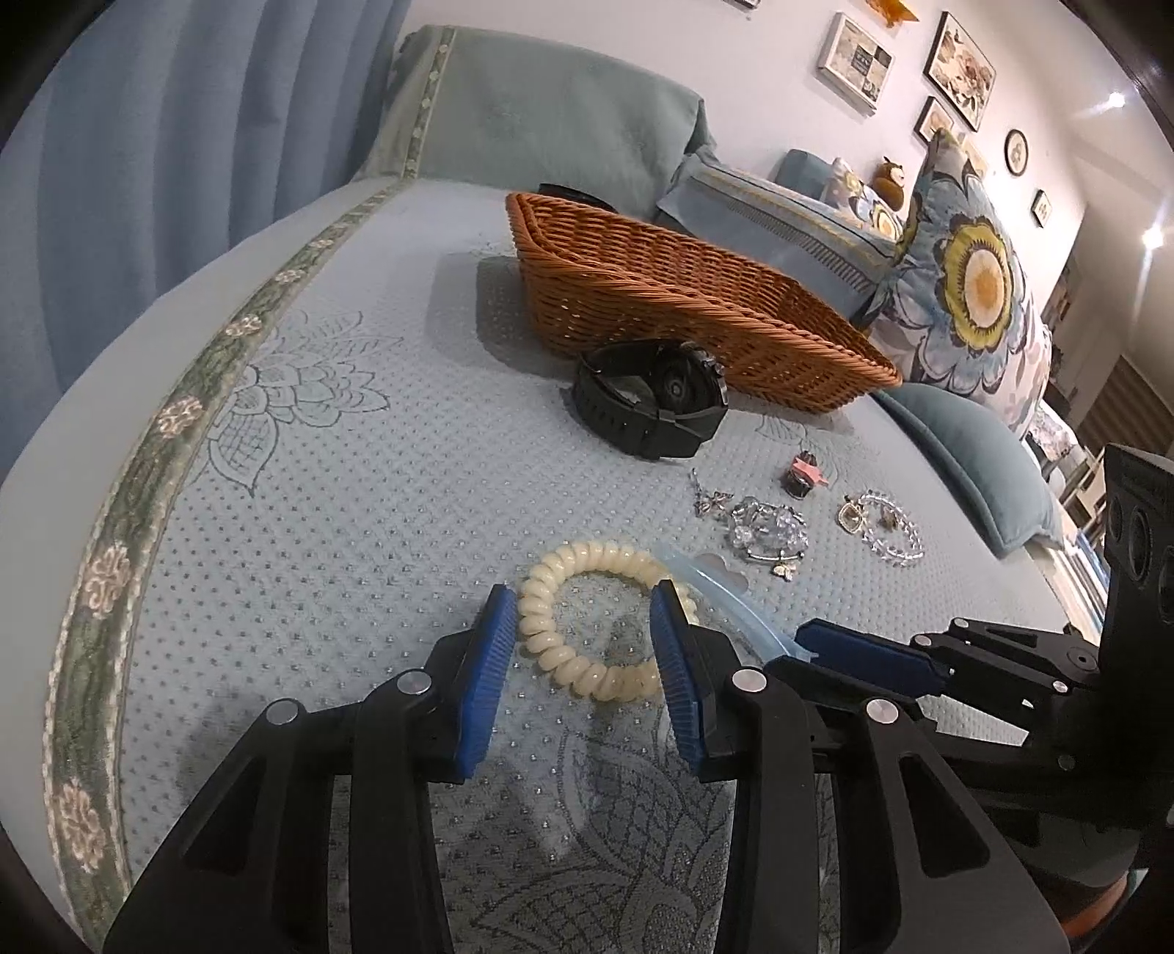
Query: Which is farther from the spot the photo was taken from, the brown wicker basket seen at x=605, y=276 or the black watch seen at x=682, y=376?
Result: The black watch
